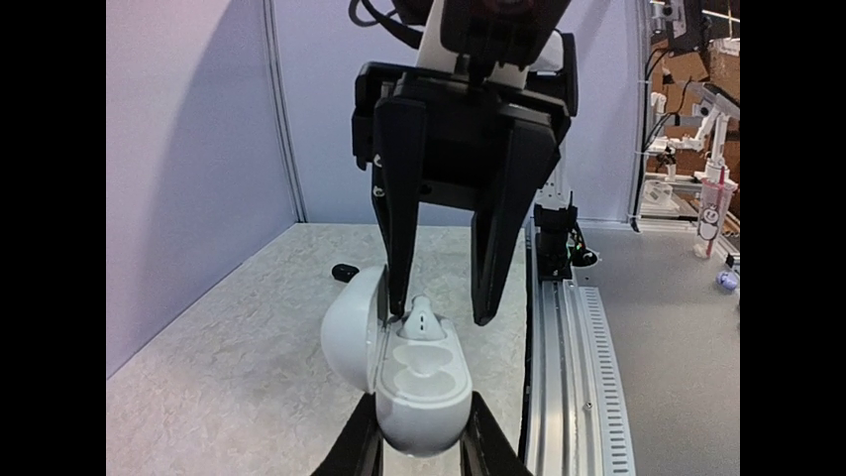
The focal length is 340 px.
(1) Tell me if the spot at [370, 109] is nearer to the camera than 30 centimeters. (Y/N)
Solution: Y
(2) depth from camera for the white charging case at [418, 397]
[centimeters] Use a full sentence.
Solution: Seen from the camera, the white charging case at [418, 397] lies at a depth of 7.1 centimeters.
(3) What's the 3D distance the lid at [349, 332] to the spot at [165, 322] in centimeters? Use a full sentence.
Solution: The direct distance between the lid at [349, 332] and the spot at [165, 322] works out to 76.3 centimeters.
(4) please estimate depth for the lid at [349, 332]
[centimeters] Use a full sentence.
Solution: The lid at [349, 332] sits 8.4 centimeters from the camera.
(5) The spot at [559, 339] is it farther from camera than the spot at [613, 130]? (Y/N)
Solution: N
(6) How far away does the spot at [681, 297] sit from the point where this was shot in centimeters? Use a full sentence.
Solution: In camera coordinates, the spot at [681, 297] has a depth of 50.8 centimeters.
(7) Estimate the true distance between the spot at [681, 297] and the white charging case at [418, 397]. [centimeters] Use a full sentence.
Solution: In the real scene, the spot at [681, 297] and the white charging case at [418, 397] are separated by 67.1 centimeters, point to point.
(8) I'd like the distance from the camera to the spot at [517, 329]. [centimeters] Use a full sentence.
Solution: The spot at [517, 329] appears at a camera distance of 51.2 centimeters.
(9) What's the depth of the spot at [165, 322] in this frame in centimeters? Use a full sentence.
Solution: Measured from the camera, the spot at [165, 322] is 58.6 centimeters away.
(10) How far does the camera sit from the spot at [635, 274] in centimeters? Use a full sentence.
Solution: The spot at [635, 274] is at a depth of 60.2 centimeters.
